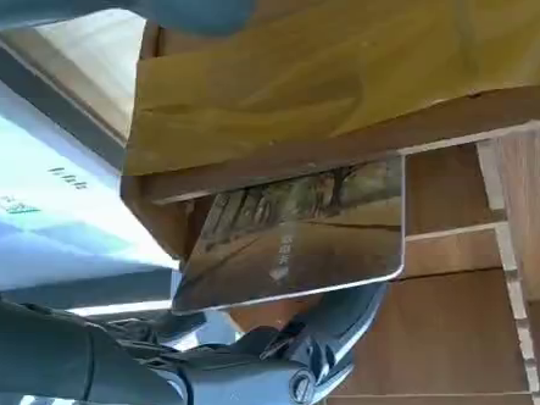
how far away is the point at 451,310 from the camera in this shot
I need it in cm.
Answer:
22.9
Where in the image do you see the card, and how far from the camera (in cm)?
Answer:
296,234, 12.6 centimeters
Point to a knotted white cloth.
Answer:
not in frame
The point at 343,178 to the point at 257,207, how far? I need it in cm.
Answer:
2.4
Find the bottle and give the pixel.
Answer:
not in this picture
